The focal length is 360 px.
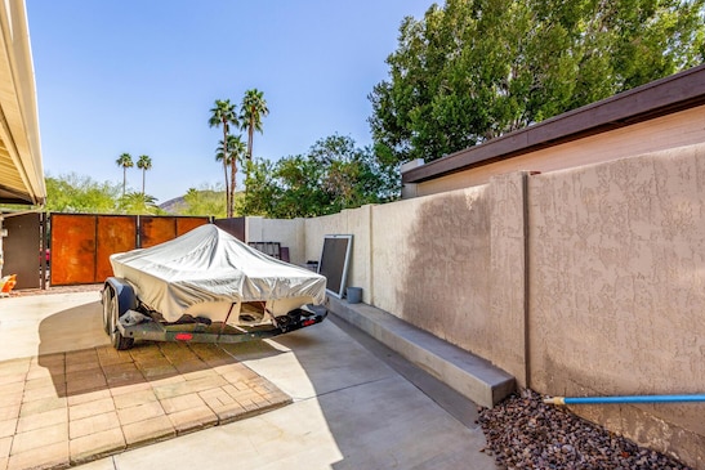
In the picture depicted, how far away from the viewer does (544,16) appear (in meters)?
13.1

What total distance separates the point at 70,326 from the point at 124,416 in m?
4.22

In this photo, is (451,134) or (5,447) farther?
(451,134)

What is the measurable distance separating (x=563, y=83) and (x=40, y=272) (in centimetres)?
1743

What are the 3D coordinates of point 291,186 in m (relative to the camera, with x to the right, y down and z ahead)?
(-2.38, -1.92, 13.77)

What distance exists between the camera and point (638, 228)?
290 cm

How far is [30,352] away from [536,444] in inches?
253

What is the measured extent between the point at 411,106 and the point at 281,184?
19.5 feet

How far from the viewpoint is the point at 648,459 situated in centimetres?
270

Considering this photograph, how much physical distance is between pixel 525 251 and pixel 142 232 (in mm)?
11840

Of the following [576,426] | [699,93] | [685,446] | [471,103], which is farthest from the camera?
[471,103]

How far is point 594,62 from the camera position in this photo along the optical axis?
12184 millimetres

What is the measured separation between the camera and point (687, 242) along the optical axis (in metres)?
2.61

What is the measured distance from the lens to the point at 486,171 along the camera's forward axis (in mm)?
7984

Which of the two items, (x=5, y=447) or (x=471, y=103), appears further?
(x=471, y=103)

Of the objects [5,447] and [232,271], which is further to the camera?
[232,271]

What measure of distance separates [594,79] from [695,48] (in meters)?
3.54

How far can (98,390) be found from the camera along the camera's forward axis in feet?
12.5

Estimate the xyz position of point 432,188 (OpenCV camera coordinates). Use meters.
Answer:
(2.22, -1.31, 10.06)

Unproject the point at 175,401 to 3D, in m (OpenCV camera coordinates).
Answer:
(-1.84, 1.72, 3.65)

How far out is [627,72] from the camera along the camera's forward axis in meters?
12.5

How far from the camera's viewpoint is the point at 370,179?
12796 mm

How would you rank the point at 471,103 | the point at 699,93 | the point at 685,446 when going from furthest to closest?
the point at 471,103
the point at 699,93
the point at 685,446
